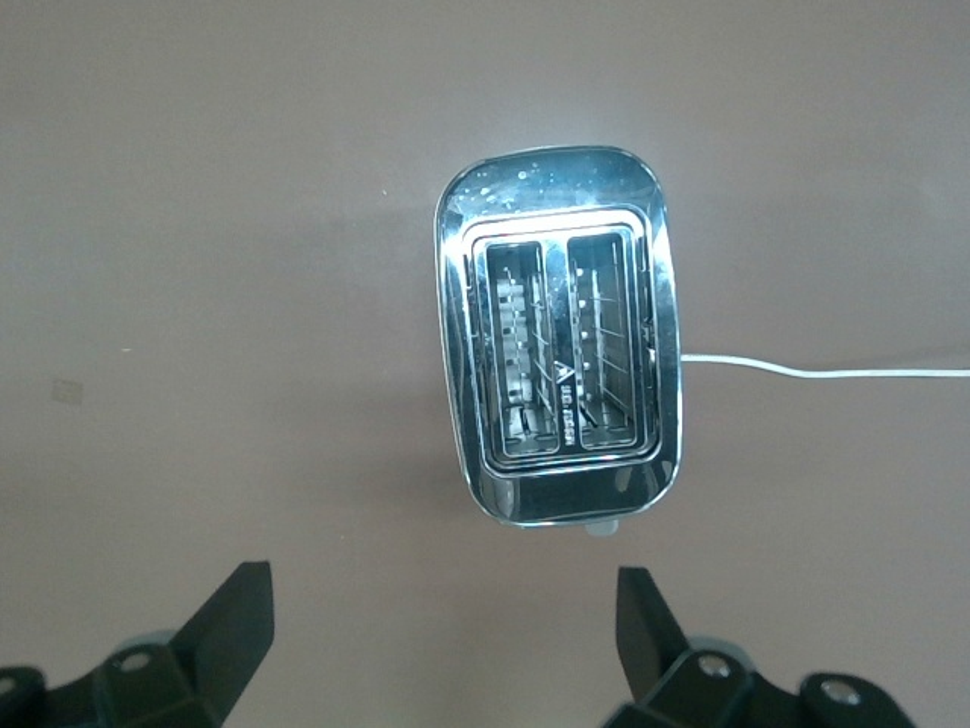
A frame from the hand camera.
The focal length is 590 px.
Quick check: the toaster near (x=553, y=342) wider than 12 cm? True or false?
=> true
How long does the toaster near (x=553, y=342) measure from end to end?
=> approx. 24.8 cm
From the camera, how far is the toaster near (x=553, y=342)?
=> approx. 39.0 cm
